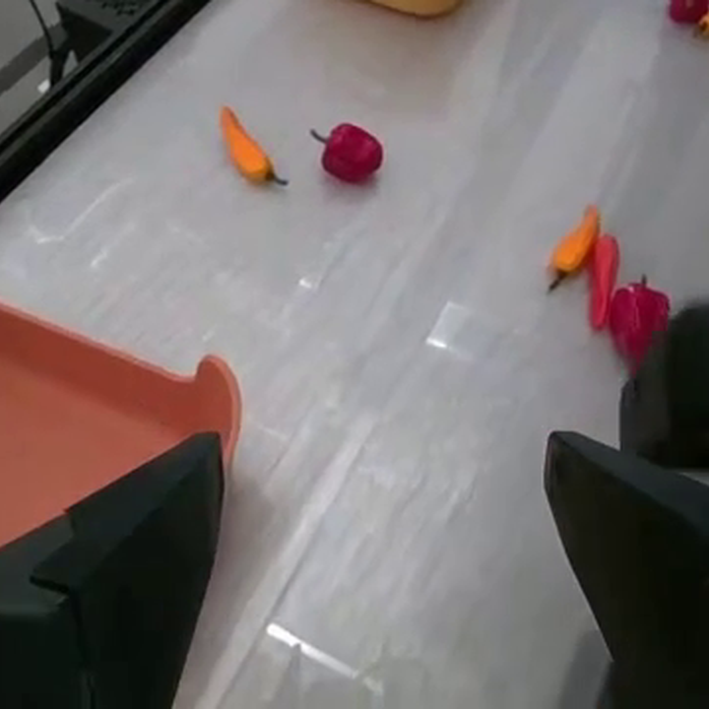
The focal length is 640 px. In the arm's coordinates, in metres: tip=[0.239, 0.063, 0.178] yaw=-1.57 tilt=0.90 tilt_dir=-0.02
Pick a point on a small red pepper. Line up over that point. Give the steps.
Small red pepper: pixel (603, 268)
Going straight down, the gripper lands at: (337, 638)
Offset right in the image ≈ 0.144 m
Offset up in the image ≈ 0.183 m
Image right, in the arm's axes = (cos(yaw), sin(yaw)) = (cos(-1.57), sin(-1.57)) = (0.001, -1.000)
Image up, in the arm's axes = (-sin(yaw), cos(yaw)) = (1.000, 0.001)
Move = offset right × image right + offset up × image up = 0.144 × (0.001, -1.000) + 0.183 × (1.000, 0.001) = (0.183, -0.144) m
Target = tip + move = (0.239, 0.063) + (0.183, -0.144) = (0.422, -0.081) m
Length of the move = √(0.183² + (-0.144)²) = 0.233 m
Lined up already (within 0.02 m)? 0.233 ≥ 0.02, so no
